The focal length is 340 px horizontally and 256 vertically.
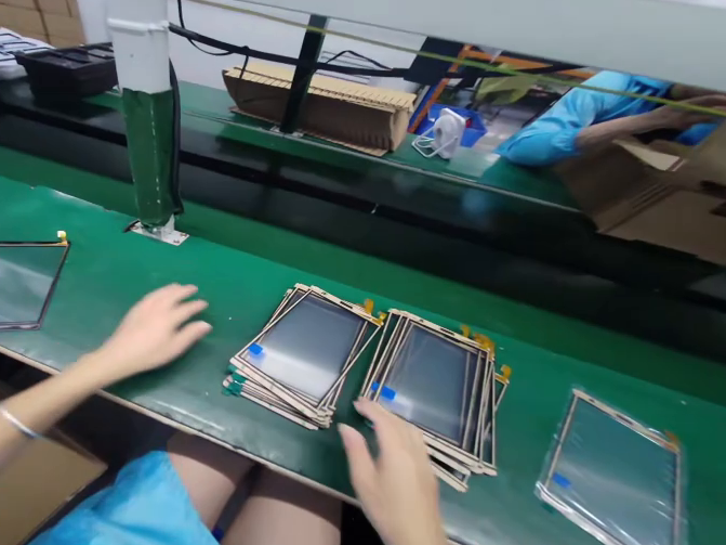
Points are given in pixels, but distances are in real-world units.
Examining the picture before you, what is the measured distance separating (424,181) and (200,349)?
104.5 centimetres

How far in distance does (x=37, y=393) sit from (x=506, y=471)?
1.655 feet

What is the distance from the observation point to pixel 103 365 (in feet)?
0.912

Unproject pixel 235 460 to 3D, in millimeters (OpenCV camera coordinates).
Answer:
(-161, 319, 437)

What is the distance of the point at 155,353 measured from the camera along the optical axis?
1.011 feet

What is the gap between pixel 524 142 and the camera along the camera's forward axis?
1297mm

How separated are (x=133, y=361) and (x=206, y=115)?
1.120 m

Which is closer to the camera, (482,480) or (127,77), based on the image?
(127,77)

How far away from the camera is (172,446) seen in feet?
1.382

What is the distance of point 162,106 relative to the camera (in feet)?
1.067

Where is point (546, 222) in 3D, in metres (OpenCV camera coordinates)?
(0.461, -0.189, 1.153)

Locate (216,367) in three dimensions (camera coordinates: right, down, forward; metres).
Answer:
(-0.179, 0.158, 0.408)

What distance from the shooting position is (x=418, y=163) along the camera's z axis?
114.5 cm

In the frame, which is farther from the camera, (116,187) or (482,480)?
(116,187)

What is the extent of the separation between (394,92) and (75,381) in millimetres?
1201

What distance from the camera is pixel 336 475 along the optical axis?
0.387 m

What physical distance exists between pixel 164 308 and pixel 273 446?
22.7 centimetres

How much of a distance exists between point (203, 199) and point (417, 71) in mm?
1439

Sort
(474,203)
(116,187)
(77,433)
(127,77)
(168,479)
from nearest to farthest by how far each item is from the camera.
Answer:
(127,77)
(168,479)
(116,187)
(77,433)
(474,203)

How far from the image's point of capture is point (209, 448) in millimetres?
428

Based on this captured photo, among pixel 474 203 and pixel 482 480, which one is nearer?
pixel 482 480

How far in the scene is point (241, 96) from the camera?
0.980 meters

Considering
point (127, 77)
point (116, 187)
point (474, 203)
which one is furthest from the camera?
point (474, 203)
